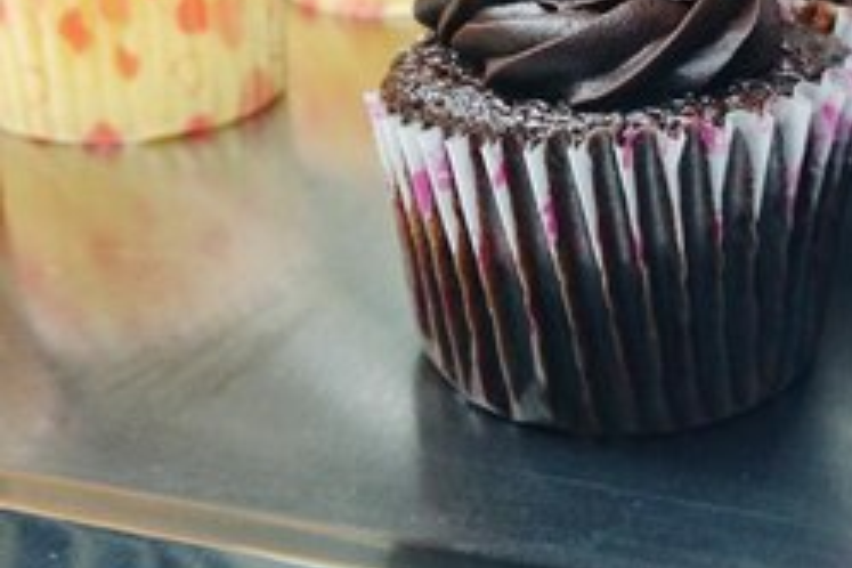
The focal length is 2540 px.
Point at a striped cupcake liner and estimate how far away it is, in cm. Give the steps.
Location: (631, 254)
Endpoints: (419, 309), (843, 193)
Span in the image = sqrt((843 - 419)^2 + (309 - 193)^2) = 440 px
Real span ≈ 5.9 cm
Depth = focal length * real span / span in the image = 2540 * 5.9 / 440 = 34.1 cm
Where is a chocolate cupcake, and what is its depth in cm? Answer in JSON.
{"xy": [617, 155], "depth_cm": 32.9}
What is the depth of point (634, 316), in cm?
33.9
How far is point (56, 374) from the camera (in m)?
0.36
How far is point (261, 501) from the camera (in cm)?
32.7
